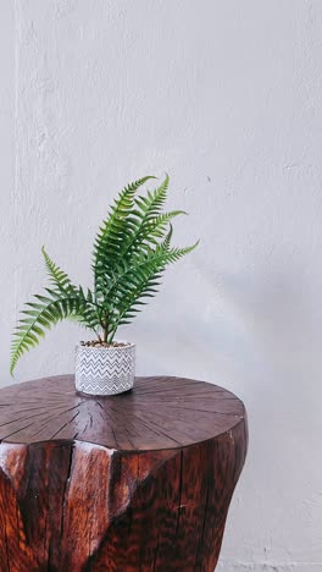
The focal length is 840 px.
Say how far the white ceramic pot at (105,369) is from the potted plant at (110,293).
0.13 m
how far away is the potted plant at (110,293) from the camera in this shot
1.47 m
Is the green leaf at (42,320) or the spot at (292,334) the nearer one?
the green leaf at (42,320)
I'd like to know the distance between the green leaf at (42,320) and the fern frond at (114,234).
0.20 m
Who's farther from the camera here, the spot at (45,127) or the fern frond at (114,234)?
the spot at (45,127)
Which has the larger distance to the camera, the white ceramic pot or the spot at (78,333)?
the spot at (78,333)
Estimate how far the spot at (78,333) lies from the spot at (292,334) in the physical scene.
0.46 m
